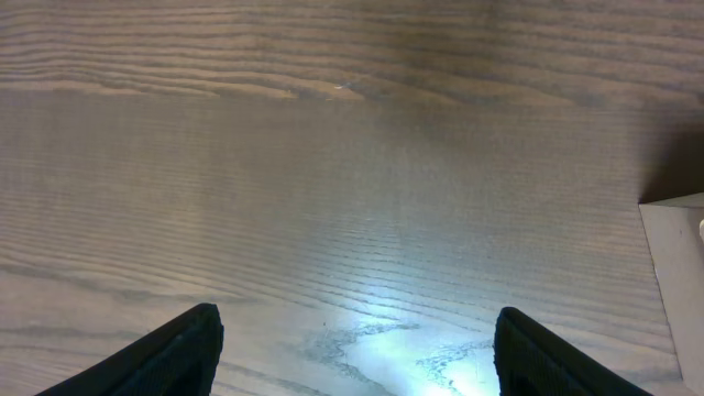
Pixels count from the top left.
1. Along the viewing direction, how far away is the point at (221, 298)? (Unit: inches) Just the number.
13.0
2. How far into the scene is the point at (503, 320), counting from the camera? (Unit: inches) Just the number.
3.5
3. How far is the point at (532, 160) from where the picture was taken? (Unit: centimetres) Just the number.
27.6
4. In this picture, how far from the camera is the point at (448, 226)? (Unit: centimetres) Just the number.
28.9
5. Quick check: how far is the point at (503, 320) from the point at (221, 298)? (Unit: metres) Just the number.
0.296
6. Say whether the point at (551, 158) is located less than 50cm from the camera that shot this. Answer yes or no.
yes
